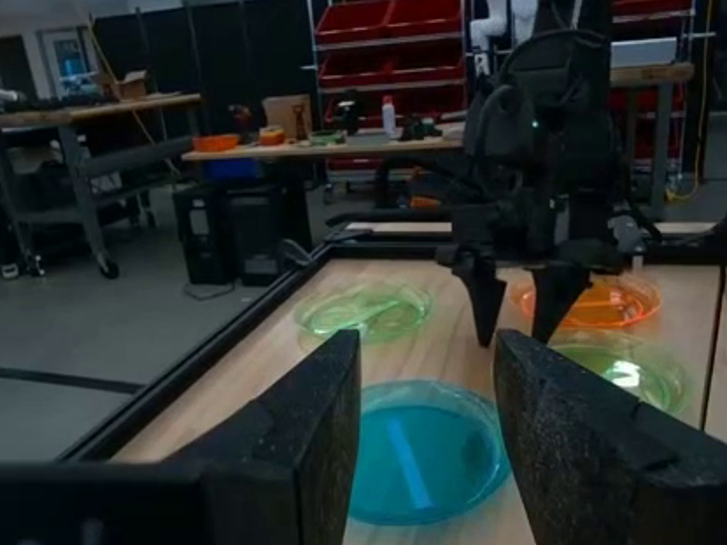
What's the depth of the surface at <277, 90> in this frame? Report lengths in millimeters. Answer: 4422 millimeters.
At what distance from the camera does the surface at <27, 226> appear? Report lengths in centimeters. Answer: 385.1 centimeters.
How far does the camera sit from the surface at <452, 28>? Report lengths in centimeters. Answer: 354.1 centimeters.
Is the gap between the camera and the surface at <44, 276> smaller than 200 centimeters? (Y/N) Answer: N.
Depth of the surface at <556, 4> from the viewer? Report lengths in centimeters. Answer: 55.5 centimeters.
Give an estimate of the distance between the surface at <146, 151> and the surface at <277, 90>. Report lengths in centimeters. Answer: 116.4 centimeters.
